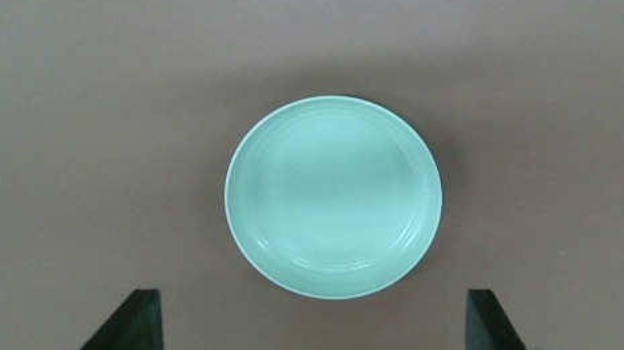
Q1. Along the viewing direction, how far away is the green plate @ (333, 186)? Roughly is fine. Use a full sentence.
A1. In camera coordinates, the green plate @ (333, 186) has a depth of 49 cm.

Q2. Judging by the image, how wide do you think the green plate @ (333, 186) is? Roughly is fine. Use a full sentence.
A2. From the image, the width of the green plate @ (333, 186) is estimated at 20 cm.

